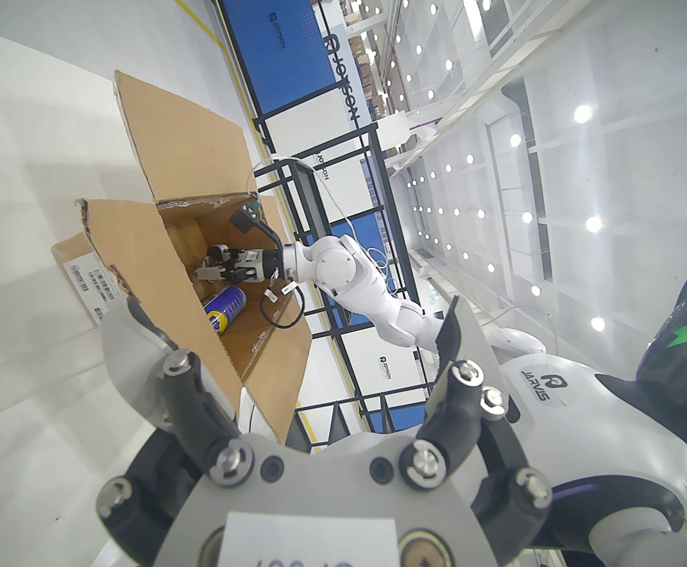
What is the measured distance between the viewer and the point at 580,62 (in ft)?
9.64

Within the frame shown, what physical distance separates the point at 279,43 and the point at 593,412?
3760 millimetres

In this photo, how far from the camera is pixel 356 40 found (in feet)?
13.04

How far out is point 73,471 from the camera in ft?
0.80

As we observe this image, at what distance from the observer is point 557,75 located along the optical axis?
3.27 metres

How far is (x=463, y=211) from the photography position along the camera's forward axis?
18.137 feet

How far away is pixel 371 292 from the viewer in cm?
50.5

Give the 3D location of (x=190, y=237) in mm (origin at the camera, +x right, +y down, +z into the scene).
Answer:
(-282, -104, 521)

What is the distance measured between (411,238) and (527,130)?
3.04 meters

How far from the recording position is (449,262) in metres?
6.26

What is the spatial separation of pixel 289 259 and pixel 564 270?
17.862 feet

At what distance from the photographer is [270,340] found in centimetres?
42.4

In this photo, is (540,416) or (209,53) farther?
(209,53)

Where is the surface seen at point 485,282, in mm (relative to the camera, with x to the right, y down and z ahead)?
(3457, -132, 5548)

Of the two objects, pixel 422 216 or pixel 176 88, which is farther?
pixel 422 216

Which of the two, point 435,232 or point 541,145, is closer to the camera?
point 541,145

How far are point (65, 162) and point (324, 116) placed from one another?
3.12m
